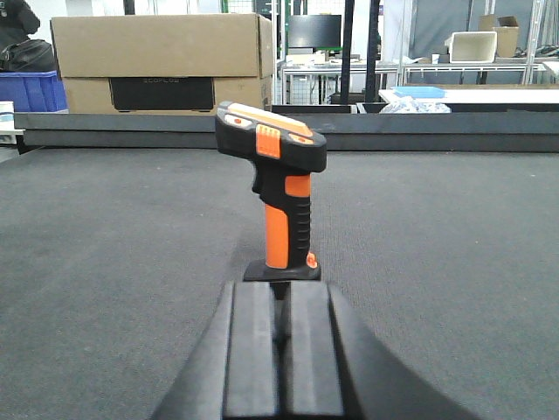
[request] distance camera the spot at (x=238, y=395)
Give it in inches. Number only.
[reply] 3
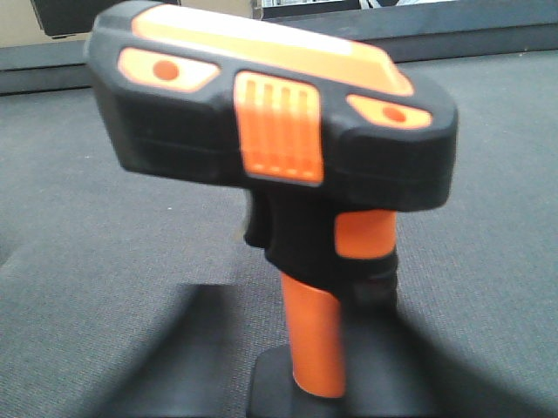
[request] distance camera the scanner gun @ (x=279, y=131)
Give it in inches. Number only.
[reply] 5
